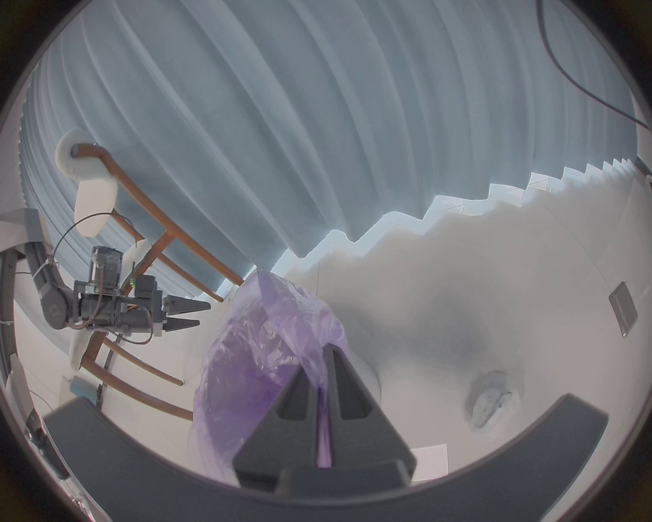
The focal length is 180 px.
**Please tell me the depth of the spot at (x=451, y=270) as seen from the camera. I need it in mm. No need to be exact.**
around 362 mm

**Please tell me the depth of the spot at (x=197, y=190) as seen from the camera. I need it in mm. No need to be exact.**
around 440 mm

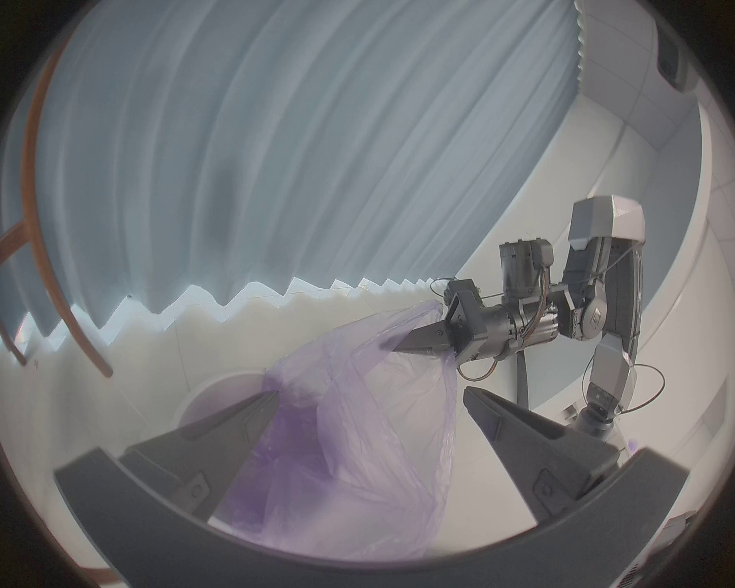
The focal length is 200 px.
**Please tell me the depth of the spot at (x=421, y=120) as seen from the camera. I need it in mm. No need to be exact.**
around 464 mm

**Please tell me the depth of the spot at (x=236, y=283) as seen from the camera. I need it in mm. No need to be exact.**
around 567 mm

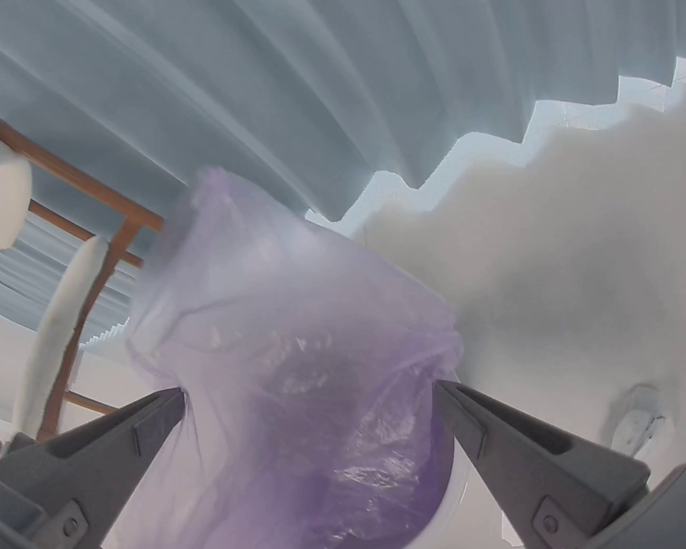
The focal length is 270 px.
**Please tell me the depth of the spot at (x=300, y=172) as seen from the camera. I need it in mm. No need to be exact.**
around 499 mm

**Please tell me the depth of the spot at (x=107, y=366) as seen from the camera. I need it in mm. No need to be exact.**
around 1232 mm

